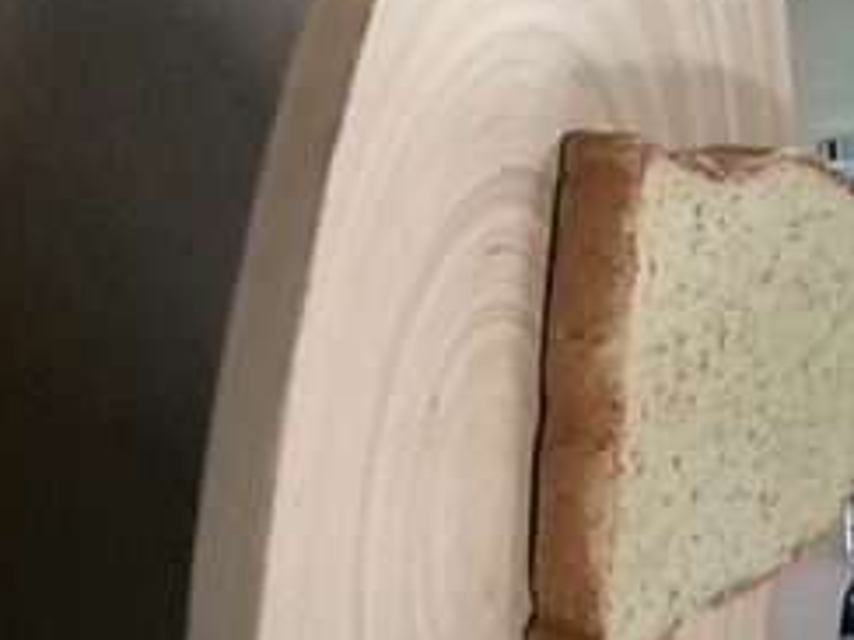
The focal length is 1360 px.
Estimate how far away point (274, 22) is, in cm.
30.7
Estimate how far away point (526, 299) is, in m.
0.263
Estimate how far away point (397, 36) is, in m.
0.198
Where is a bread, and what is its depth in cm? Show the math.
Location: (719, 278)
Opposite edges: (688, 617), (729, 151)
Apparent size = sqrt((729 - 688)^2 + (617 - 151)^2) = 468 px
Real size: about 10.4 cm
Distance from the camera = focal length * real size / apparent size = 1360 * 10.4 / 468 = 30.2 cm
